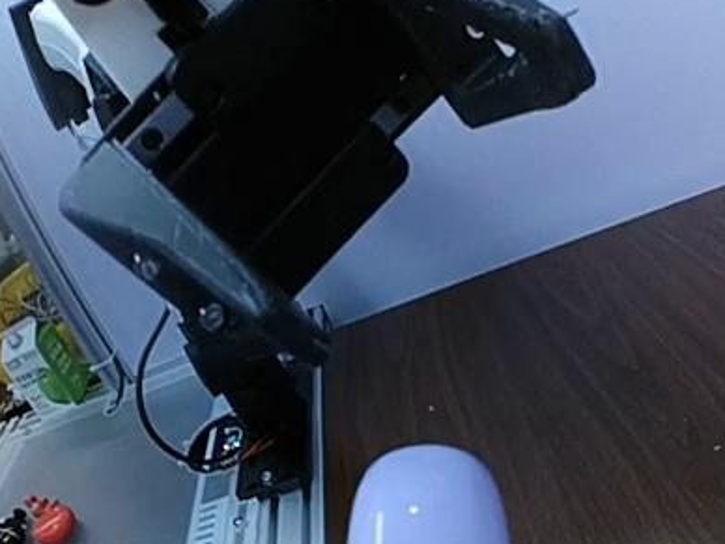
What distance is pixel (180,258) from the camera at? (Unit: mm) Just the number.
Answer:
109
Could you figure out which of pixel (426,236) and pixel (161,232) is farther away?
Answer:
pixel (426,236)
Let me know the depth of pixel (668,27). (Unit: mm) Just the number.
Answer:
659
What distance separates pixel (533,264) from the camera? (Unit: mm) Just the number.
Answer:
689
Pixel (440,118) — depth? (Unit: mm) Just the number.
Answer:
694
More than 2000 mm between the camera and pixel (355,294)? Answer yes or no.
Answer:
no
In the actual world, pixel (426,236) is how far from pixel (180,258)? (Unit: mm) Just the number.
Answer:
653
